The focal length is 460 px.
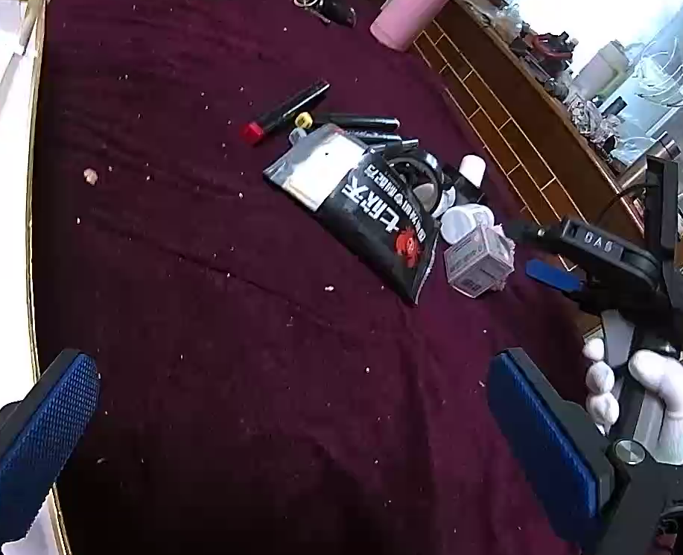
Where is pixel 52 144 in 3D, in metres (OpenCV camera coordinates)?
(-0.148, -0.066, 0.193)

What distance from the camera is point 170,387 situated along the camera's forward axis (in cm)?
17.8

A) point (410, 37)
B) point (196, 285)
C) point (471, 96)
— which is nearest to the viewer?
point (196, 285)

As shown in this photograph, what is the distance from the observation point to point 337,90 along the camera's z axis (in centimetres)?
43.0

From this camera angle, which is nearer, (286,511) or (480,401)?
(286,511)

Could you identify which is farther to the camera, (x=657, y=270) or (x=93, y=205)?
(x=657, y=270)

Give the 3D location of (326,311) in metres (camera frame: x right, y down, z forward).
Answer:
(-0.008, 0.019, 0.261)

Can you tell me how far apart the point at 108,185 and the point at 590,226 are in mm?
296

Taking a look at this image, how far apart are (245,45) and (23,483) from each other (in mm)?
399

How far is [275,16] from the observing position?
17.70 inches

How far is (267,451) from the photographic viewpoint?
19.1cm

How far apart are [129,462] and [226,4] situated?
1.409 feet

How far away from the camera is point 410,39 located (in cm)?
62.4

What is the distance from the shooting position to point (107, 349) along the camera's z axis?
0.550 feet

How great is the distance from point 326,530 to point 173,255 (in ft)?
0.497

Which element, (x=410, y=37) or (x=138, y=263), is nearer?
(x=138, y=263)

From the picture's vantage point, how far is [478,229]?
1.183ft

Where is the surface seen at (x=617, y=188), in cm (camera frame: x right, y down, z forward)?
(66.7, -18.7, 93.2)

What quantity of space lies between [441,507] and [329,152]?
234mm

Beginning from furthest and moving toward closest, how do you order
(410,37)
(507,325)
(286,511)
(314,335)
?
(410,37)
(507,325)
(314,335)
(286,511)

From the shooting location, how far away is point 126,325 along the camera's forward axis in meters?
0.179

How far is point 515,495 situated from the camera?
0.916 feet

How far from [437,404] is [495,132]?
101.3 centimetres
